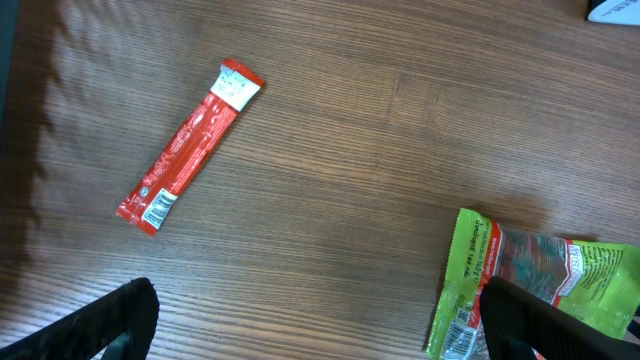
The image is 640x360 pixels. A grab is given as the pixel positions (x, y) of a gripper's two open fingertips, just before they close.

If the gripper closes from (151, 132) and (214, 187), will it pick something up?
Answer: Yes

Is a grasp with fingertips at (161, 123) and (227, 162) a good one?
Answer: Yes

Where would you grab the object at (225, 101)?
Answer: [[163, 127], [219, 167]]

